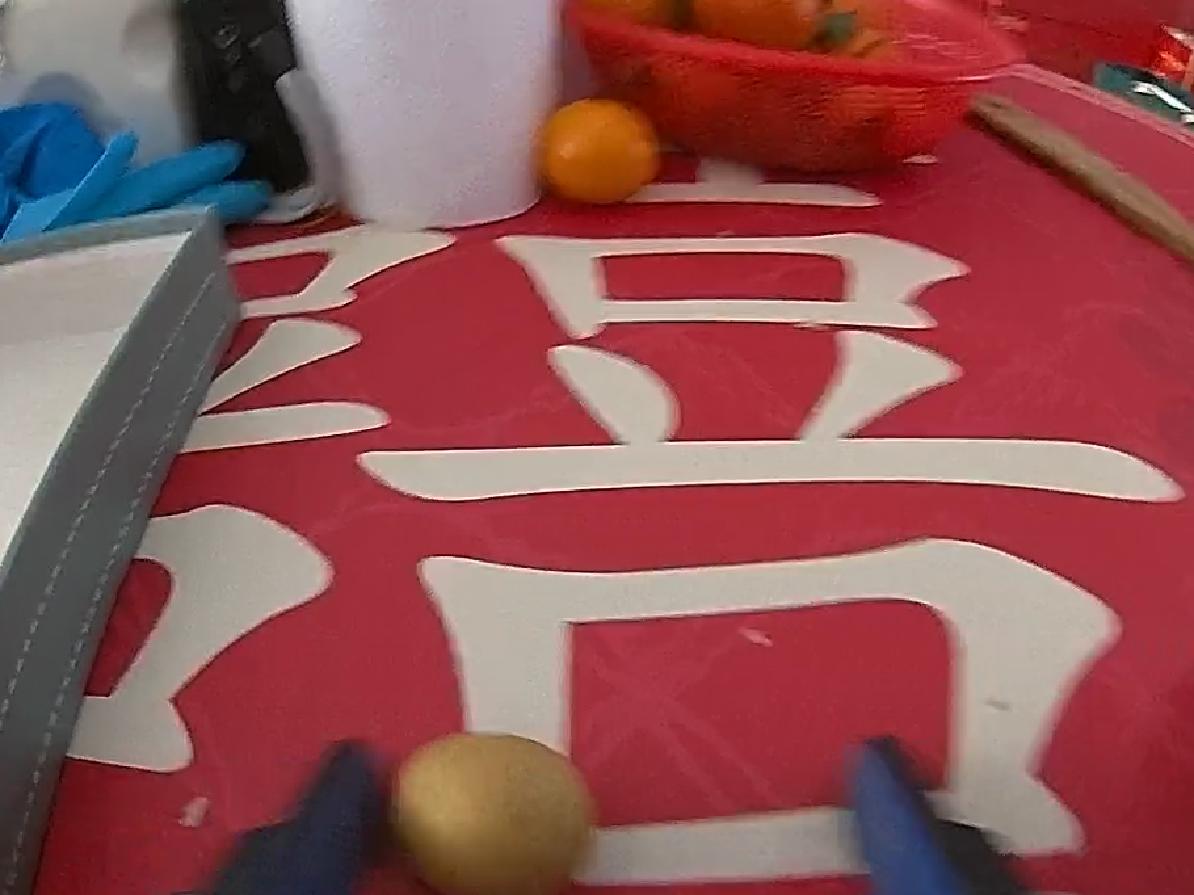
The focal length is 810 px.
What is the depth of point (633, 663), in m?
0.136
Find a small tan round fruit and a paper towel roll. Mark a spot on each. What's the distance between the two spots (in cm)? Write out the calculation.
Small tan round fruit: pixel (492, 816), depth ≈ 9.7 cm
Paper towel roll: pixel (424, 46), depth ≈ 18.0 cm
Offset in the image plane ≈ 17.0 cm
Depth offset = 18.0 - 9.7 = 8.3 cm
Total distance = √(offset in the image plane² + depth offset²) = √(17.0² + 8.3²) = 18.9 cm
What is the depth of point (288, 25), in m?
0.194
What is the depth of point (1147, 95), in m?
0.909
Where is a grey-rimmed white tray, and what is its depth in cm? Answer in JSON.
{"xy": [109, 492], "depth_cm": 13.5}
